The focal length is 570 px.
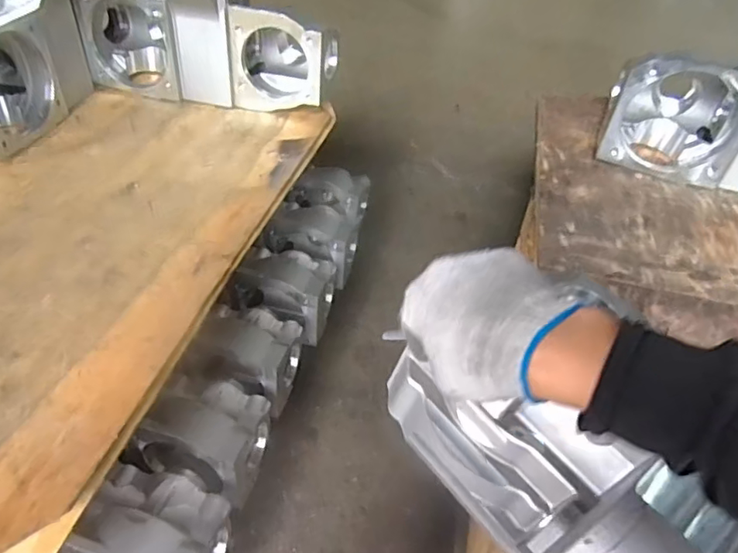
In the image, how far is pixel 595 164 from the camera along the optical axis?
0.987 meters

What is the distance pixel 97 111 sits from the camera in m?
0.996

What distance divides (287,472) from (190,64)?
0.769m

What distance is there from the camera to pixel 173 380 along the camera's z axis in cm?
84.6

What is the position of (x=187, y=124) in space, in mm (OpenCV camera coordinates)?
(-326, -270, 986)

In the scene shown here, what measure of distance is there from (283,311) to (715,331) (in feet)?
2.115

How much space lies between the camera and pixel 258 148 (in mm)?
932

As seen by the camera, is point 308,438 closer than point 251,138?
No

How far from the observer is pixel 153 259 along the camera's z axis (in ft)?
2.344

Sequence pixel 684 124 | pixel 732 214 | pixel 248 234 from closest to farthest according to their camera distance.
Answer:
pixel 248 234
pixel 732 214
pixel 684 124

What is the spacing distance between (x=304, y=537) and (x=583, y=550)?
731 millimetres

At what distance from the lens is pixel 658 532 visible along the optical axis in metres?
0.345

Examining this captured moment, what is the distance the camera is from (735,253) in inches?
32.59

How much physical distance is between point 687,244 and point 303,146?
1.958 feet

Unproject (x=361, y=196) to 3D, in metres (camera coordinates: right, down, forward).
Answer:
(-0.022, -0.183, 1.289)

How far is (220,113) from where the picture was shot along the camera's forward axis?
101.4cm

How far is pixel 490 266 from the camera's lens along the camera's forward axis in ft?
1.169

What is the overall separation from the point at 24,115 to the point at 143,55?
26.4cm

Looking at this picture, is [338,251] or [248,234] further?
[338,251]

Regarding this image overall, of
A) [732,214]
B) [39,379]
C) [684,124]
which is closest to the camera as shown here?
[39,379]

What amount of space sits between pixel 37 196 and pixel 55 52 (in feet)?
0.915

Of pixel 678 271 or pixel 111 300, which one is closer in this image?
pixel 111 300

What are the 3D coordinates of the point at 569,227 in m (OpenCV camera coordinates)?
(0.287, -0.070, 0.846)
